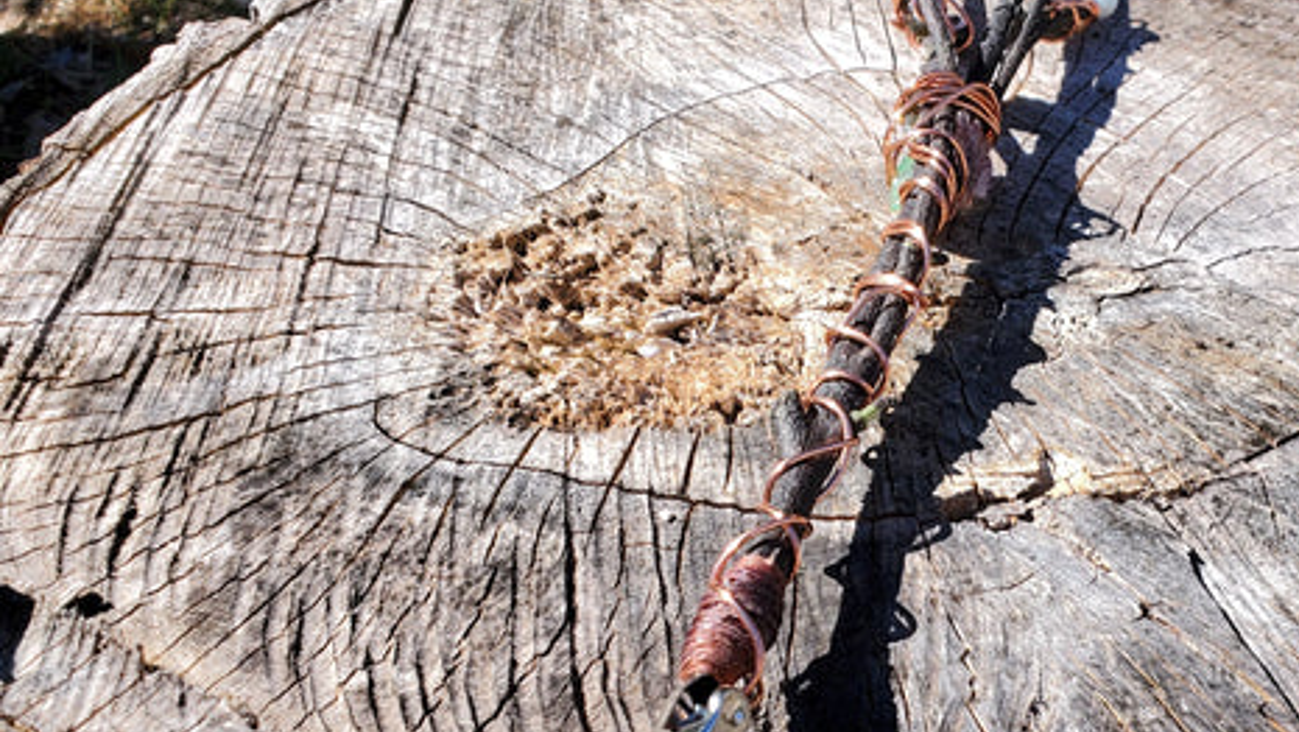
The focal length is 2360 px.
Query: farther from camera: point 417,37 than point 937,725? Answer yes or no.
Result: Yes.
Query: What's the depth to the copper wire wrapping at 786,532? Give it in inches. Just the number.
Result: 15.4
Query: Give the depth of point 34,364 relative to the camera. Give it in inches. Just the number.
Result: 16.7
Query: How much distance separates the camera from point 29,300? Give it in inches. Just the number.
Result: 17.2
Query: Estimate, in the real 3D scene, the distance from point 417,37 to the copper wire wrapping at 786,532. Give it in inches. Just the number.
Result: 6.7
